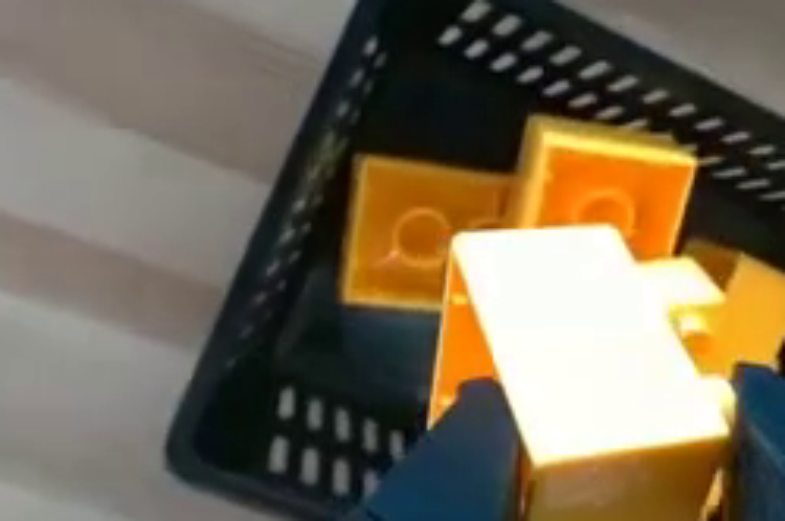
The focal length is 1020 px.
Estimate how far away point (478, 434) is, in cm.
9.0
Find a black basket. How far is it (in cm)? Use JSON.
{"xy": [463, 54], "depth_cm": 23.9}
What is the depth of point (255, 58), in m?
0.24
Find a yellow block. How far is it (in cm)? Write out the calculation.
Location: (419, 199)
Endpoints: (414, 305), (433, 165)
Apparent size = √((433 - 414)² + (305 - 165)²) = 141 px
True size ≈ 3.2 cm
Depth = focal length · true size / apparent size = 1020 · 3.2 / 141 = 23.1 cm
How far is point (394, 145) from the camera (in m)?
0.24
